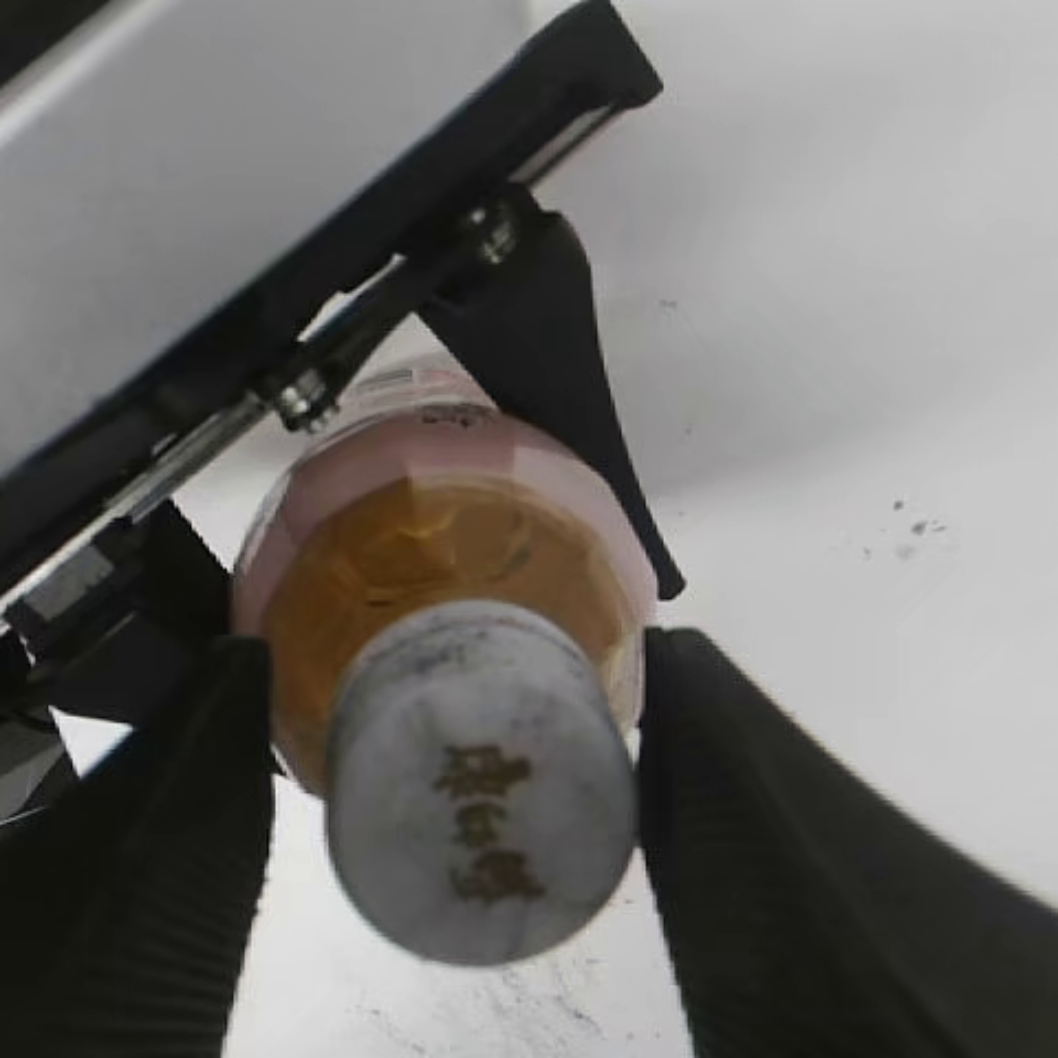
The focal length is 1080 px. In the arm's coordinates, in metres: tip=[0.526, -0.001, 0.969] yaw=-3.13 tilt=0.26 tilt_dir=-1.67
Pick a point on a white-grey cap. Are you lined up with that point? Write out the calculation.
White-grey cap: pixel (474, 805)
Where the gripper would land: (462, 714)
Gap right in the picture ≈ 0.000 m
Gap up in the picture ≈ 0.001 m
Picture right, in the arm's axes = (cos(yaw), sin(yaw)) = (cos(-3.13), sin(-3.13)) = (-1.000, -0.012)
Picture up, in the arm's axes = (-sin(yaw), cos(yaw)) = (0.012, -1.000)
Move = gap right * picture right + gap up * picture up = 0.000 * (-1.000, -0.012) + 0.001 * (0.012, -1.000) = (0.000, -0.001) m
New position = tip + move = (0.526, -0.001) + (0.000, -0.001) = (0.526, -0.002) m
Distance to move = sqrt(0.000^2 + (-0.001)^2) = 0.001 m
Lined up (within 0.02 m)? 0.001 < 0.02, so yes
